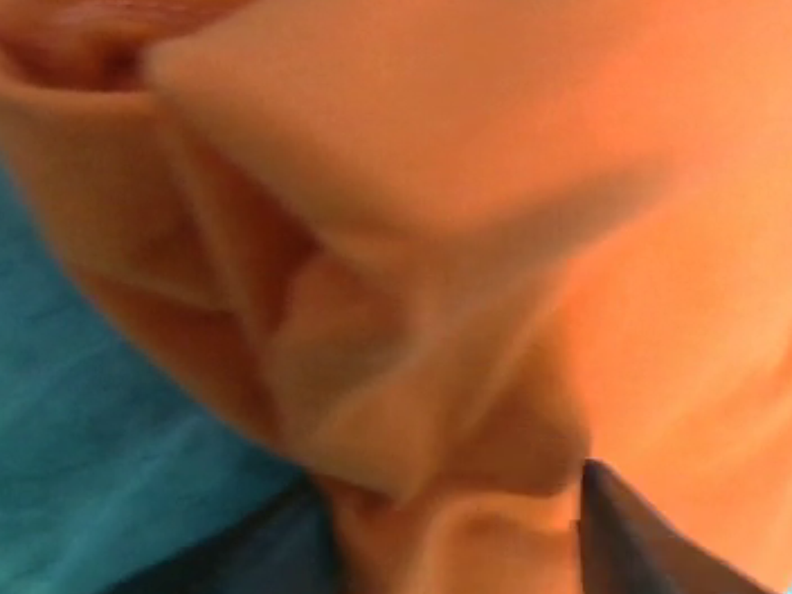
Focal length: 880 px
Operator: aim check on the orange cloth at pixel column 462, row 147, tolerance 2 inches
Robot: No
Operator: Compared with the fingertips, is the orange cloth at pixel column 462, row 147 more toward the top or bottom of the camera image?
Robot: Top
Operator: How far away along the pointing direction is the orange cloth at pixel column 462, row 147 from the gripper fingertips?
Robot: 6 millimetres
